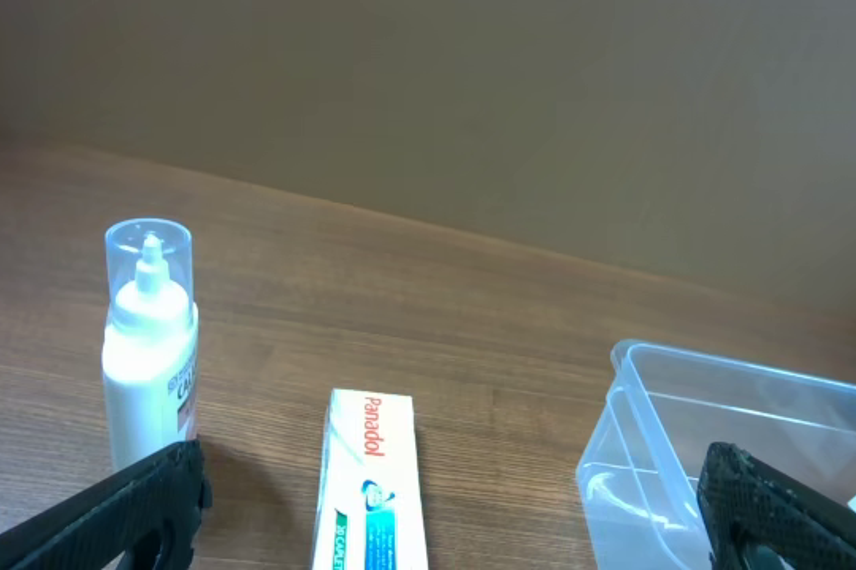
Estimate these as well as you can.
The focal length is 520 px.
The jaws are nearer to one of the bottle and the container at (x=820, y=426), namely the bottle.
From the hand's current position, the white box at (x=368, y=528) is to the left.
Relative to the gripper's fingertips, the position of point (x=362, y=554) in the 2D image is lower.
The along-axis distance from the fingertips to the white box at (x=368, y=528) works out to 9 centimetres.
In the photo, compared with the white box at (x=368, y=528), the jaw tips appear higher.
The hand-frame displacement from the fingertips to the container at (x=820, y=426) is 23 centimetres right, 15 centimetres down and 19 centimetres forward.
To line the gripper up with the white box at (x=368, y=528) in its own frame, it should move 4 centimetres left and 13 centimetres down.
